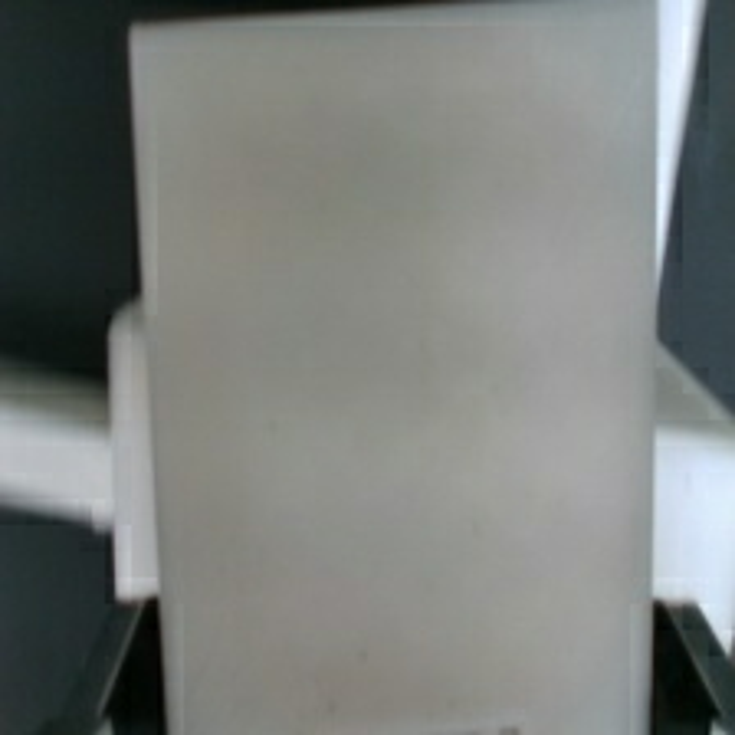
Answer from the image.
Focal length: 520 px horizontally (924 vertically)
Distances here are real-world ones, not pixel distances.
how far the spot at pixel (707, 103) from the spot at pixel (687, 346)
Tell me briefly. -> About 5.6 cm.
Find the distance between the spot at pixel (671, 359) and the spot at pixel (96, 533). Tell me briefly. -> approx 26.0 cm
Distance of the spot at pixel (680, 188) relative to the spot at pixel (677, 333)? Tell me briefly. -> They're about 3.4 cm apart.
Determine whether the spot at pixel (687, 346) is positioned at a distance of less than 10 cm from the camera. (yes/no) -> no
Estimate the distance between the camera and the spot at pixel (707, 103). Tell me briefly. -> Maybe 20.7 cm.
Could you estimate how far the spot at pixel (677, 333) is from the camera? Tell me briefly. -> Estimated at 21.9 cm.
does the camera sit more than 50 cm from the spot at pixel (671, 359)
(yes/no) -> no
